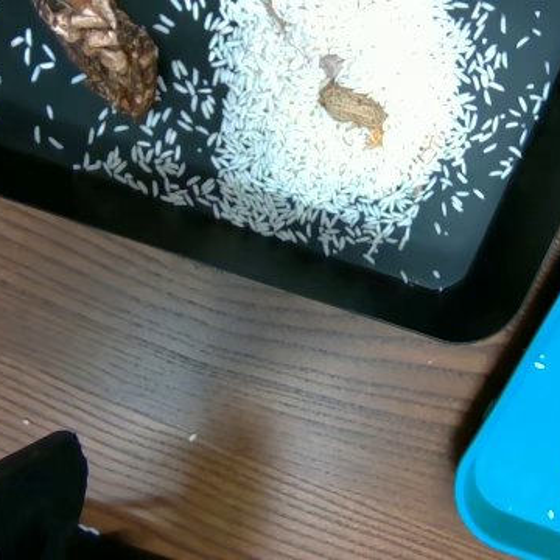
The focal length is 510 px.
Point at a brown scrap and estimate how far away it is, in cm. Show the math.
Position in the image: (352, 108)
Endpoints: (325, 85), (383, 133)
Apparent span = √((383 − 325)² + (133 − 85)²) = 75 px
Actual span ≈ 3.1 cm
Depth = focal length × actual span ÷ apparent span = 510 × 3.1 ÷ 75 = 21.1 cm
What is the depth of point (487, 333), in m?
0.206
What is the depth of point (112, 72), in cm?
18.4
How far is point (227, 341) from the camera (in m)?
0.249
